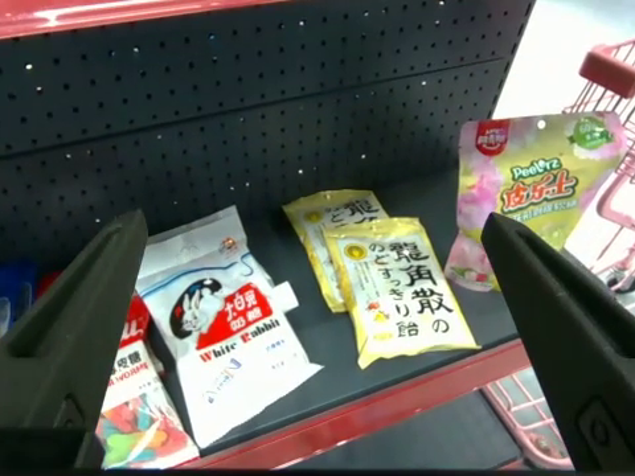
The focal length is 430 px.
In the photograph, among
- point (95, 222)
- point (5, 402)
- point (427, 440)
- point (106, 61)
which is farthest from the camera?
point (427, 440)

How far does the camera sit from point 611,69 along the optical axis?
20.03 inches

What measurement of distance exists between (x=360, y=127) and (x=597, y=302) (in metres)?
0.511

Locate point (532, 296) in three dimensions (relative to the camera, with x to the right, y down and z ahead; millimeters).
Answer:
(53, 15, 110)

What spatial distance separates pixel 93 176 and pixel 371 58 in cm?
35.2

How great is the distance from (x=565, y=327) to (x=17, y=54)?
0.467m

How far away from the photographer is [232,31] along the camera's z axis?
44.2 centimetres

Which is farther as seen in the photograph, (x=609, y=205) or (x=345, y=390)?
(x=609, y=205)

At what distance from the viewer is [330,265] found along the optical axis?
53.0 centimetres

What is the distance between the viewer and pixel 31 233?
1.582 feet

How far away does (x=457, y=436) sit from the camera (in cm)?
79.7

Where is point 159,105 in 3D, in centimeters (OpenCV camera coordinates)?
(-17.0, -14.3, 45.6)

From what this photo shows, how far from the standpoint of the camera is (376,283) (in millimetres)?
499

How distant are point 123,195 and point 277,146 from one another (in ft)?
0.645

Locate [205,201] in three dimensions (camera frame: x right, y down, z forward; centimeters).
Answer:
(-14.6, -4.7, 55.7)

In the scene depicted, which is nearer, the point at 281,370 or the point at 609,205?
the point at 281,370

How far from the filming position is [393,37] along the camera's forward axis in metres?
0.520

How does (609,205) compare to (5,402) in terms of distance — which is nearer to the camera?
(5,402)

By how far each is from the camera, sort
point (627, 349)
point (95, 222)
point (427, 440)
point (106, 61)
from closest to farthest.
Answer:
point (627, 349), point (106, 61), point (95, 222), point (427, 440)

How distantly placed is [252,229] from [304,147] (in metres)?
0.130

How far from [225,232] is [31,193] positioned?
0.218 metres

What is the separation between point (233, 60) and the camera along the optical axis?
46.0 cm

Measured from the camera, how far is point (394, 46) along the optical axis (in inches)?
20.81
